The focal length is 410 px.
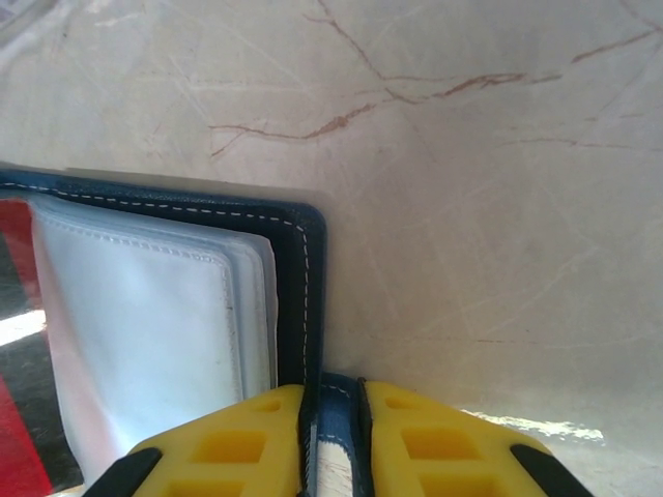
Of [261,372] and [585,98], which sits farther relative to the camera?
[261,372]

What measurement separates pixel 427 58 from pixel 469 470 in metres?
0.061

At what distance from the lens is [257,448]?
0.229ft

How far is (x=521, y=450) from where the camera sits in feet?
0.199

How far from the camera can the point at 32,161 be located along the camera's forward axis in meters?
0.086

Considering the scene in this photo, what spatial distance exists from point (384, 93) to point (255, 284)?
0.134 feet

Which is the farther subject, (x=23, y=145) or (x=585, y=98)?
(x=23, y=145)

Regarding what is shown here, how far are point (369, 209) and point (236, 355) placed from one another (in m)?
0.040

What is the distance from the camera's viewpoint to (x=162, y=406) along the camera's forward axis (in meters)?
0.097

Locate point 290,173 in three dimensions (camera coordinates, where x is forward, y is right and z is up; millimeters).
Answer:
(75, -7, 14)

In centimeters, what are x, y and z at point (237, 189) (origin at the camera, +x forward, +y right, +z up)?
(7.8, -1.7, 1.2)

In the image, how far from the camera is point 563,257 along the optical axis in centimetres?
7.0

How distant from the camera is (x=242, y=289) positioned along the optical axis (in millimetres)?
78

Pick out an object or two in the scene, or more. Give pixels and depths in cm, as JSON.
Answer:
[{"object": "stitched cover", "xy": [301, 269], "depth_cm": 8.0}]

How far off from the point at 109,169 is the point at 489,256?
7.7cm

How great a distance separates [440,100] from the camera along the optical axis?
64 mm

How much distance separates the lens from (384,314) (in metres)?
0.083

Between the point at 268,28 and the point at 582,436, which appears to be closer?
the point at 268,28
